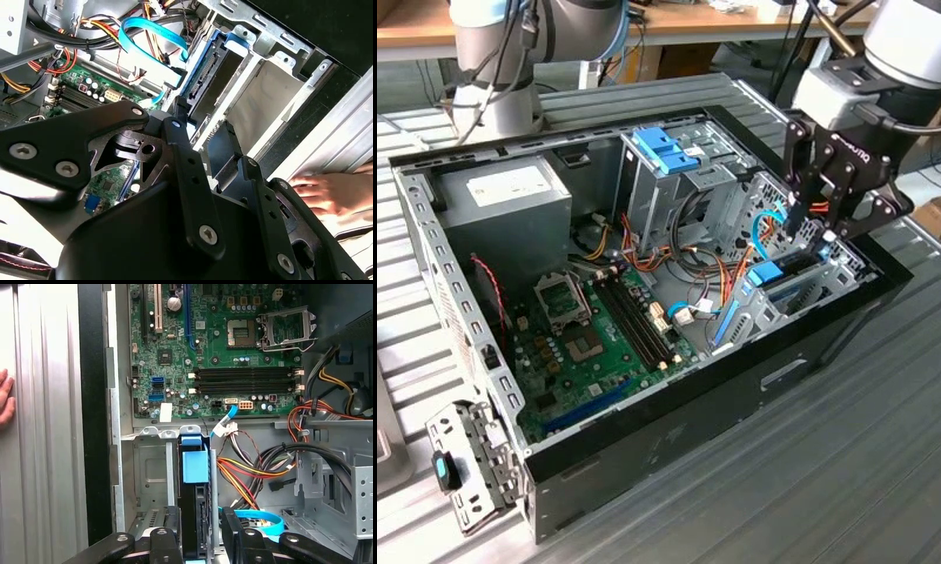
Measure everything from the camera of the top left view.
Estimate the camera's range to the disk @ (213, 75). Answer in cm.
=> approximately 17.6 cm
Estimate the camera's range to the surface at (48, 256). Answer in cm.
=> approximately 6.3 cm
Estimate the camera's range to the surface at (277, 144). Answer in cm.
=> approximately 18.2 cm
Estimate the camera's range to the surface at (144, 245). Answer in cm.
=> approximately 6.3 cm
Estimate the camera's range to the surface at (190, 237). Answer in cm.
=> approximately 6.2 cm
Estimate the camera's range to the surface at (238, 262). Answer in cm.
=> approximately 7.0 cm
